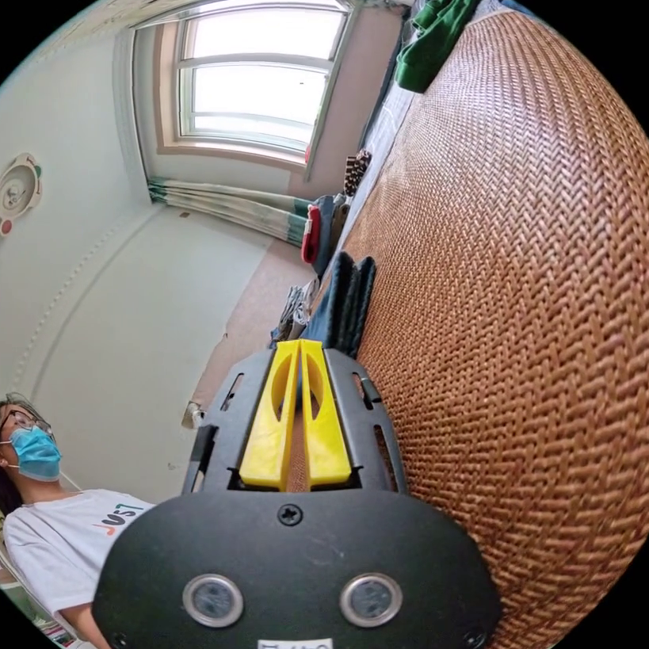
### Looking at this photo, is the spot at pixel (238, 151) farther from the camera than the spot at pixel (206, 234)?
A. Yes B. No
B

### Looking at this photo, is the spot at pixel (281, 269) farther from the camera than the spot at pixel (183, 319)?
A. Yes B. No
A

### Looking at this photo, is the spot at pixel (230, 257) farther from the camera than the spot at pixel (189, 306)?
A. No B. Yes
B

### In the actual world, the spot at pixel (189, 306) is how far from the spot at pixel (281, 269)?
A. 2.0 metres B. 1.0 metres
B

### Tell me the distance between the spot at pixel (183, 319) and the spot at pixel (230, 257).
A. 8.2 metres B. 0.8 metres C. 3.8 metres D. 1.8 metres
B

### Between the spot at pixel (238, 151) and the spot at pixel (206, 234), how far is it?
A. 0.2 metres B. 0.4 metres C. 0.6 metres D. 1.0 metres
D

